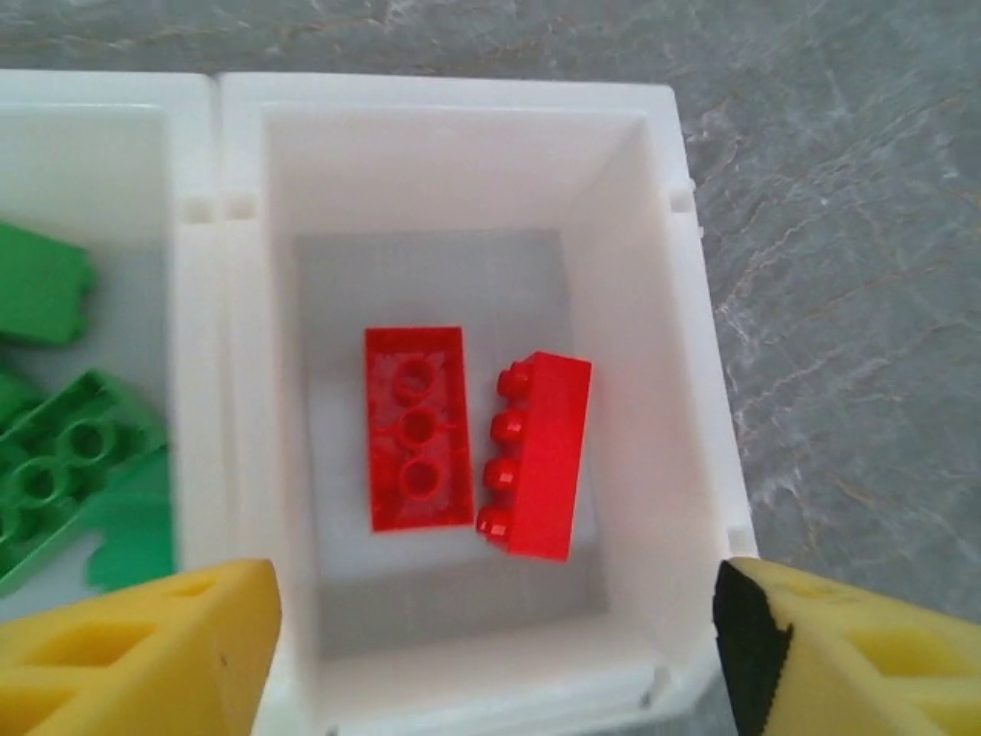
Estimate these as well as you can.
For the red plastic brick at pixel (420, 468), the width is 31 mm.
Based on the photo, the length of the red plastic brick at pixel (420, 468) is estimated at 63 mm.
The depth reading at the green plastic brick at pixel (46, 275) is 179 mm.
